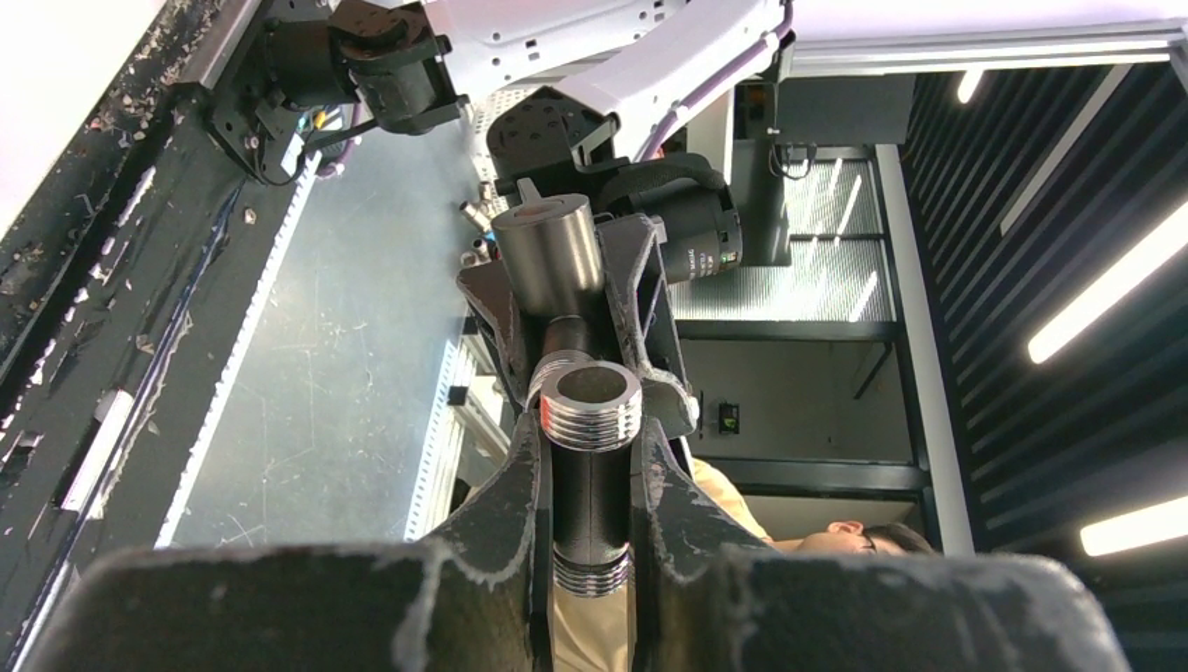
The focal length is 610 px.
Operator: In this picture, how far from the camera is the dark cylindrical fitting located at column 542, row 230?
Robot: 168 mm
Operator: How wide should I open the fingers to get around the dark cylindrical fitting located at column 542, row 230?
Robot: 27 mm
